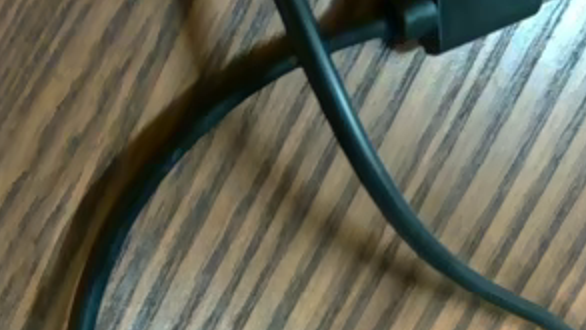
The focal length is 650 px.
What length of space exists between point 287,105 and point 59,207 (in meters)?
0.032

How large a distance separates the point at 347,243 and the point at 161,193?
2.9 cm

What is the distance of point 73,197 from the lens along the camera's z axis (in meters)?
0.082

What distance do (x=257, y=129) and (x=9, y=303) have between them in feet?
0.128

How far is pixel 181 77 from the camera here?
8.3cm

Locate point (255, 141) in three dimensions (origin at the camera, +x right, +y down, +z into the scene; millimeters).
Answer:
(-5, -3, 89)

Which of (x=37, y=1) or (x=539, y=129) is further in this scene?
(x=539, y=129)

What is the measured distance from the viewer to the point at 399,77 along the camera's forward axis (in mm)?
94

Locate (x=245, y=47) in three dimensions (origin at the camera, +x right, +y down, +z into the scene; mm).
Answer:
(-6, -15, 85)

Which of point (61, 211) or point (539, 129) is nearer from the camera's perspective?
point (61, 211)

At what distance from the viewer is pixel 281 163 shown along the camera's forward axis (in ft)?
0.298

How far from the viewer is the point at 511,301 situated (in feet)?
0.344

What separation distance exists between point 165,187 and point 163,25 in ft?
0.068

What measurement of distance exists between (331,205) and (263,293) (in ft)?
0.054

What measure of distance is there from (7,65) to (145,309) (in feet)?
0.119

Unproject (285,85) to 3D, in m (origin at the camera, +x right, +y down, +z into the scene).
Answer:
(-0.001, -0.011, 0.088)

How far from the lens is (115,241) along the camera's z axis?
0.274 ft

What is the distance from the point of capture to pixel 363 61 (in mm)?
91

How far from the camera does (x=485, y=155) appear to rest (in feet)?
0.337

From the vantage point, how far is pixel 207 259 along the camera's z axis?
9.1 centimetres
